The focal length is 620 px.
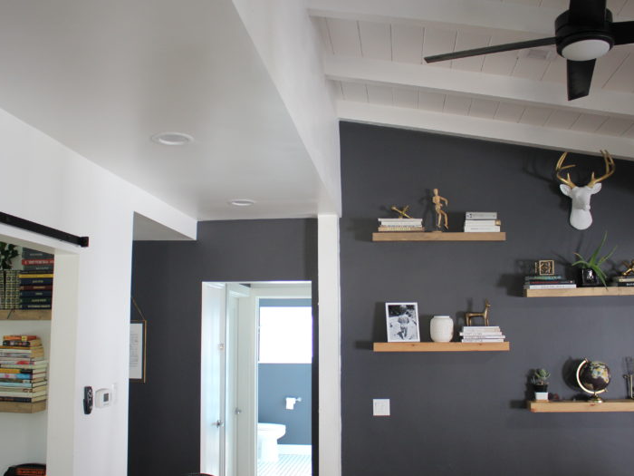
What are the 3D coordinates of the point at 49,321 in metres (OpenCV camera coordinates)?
(-1.44, 0.45, 3.36)

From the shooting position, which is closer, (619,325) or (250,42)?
(250,42)

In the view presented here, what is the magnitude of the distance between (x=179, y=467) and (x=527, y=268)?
2798 mm

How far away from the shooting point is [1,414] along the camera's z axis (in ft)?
11.1

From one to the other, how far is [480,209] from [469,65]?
1225 mm

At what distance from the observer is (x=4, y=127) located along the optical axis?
2.28 meters

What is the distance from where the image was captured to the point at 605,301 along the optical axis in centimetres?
411

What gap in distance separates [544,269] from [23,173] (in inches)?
125

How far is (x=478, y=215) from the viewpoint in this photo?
4.13m

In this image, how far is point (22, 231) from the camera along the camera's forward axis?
2.38 meters

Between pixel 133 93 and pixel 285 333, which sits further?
pixel 285 333

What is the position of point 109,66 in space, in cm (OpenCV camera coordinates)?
(-63, -52, 189)

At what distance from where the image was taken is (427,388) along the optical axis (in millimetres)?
4133

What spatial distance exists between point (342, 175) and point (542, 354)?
178 centimetres

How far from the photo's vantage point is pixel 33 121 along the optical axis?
2.37 meters

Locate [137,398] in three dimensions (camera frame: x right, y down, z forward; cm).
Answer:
(-132, 117, 456)

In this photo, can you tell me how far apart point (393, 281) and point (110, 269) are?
1.92 meters

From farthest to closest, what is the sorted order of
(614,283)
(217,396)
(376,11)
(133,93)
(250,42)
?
(217,396)
(614,283)
(376,11)
(133,93)
(250,42)

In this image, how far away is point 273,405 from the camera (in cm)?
770

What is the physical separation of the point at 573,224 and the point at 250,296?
291 centimetres

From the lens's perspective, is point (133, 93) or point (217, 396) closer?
point (133, 93)

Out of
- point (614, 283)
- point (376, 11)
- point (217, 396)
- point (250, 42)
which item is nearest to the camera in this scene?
point (250, 42)

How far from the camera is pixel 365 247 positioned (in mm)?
4315
